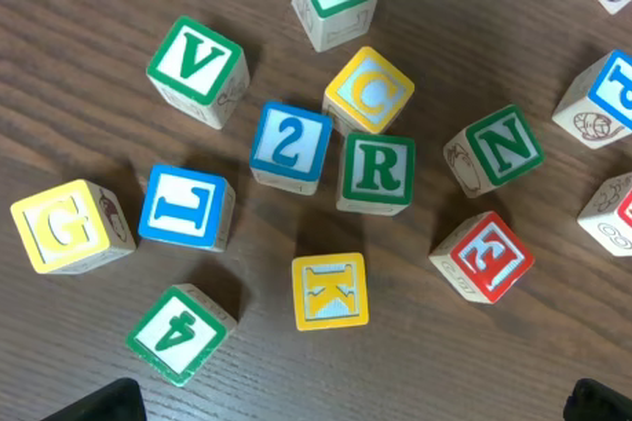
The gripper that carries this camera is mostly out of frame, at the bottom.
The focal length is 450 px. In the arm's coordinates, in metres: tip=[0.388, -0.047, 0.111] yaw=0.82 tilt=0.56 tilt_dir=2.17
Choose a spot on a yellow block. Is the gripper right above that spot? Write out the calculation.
Yellow block: at (331, 307)
Where the gripper would land: (313, 341)
Offset right in the picture ≈ 0.005 m
Offset up in the picture ≈ 0.017 m
Picture right, in the arm's axes = (cos(yaw), sin(yaw)) = (cos(0.82), sin(0.82)) = (0.682, 0.731)
Picture up, in the arm's axes = (-sin(yaw), cos(yaw)) = (-0.731, 0.682)
Move = offset right × picture right + offset up × picture up = 0.005 × (0.682, 0.731) + 0.017 × (-0.731, 0.682) = (-0.009, 0.015) m
Target = tip + move = (0.388, -0.047) + (-0.009, 0.015) = (0.379, -0.032) m
Length of the move = √((-0.009)² + 0.015²) = 0.017 m
Lined up (within 0.02 m)? 0.017 < 0.02, so yes
